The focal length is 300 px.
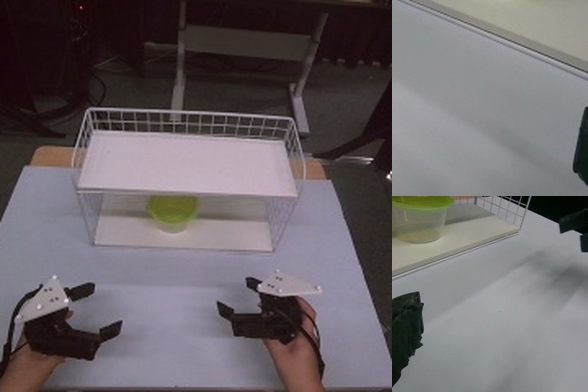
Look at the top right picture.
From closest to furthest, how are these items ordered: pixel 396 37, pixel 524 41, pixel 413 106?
1. pixel 413 106
2. pixel 524 41
3. pixel 396 37

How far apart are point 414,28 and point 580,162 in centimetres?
22.6

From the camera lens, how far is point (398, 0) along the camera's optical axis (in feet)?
1.002

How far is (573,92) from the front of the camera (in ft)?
0.733

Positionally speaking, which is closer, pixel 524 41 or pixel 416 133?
pixel 416 133

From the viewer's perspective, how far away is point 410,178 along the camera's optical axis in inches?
6.86

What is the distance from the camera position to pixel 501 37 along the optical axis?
0.841 ft

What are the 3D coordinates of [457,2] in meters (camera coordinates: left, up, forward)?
(0.031, 0.088, 0.275)

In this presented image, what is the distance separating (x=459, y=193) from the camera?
0.170 meters

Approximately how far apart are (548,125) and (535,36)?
75mm

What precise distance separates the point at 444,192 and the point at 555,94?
0.106 m

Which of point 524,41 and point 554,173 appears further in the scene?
point 524,41

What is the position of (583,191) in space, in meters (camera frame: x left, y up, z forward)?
(-0.050, -0.052, 0.175)

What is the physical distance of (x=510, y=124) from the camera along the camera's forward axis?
0.670 ft

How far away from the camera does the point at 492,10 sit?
10.43 inches

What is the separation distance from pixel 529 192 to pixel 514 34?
127 mm

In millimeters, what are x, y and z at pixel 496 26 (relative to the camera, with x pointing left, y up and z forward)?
(-4, 58, 252)

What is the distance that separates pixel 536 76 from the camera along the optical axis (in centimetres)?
23.4

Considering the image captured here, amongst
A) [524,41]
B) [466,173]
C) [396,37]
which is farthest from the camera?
[396,37]

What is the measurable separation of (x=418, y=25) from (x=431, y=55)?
4.7 centimetres

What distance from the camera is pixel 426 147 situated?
190mm
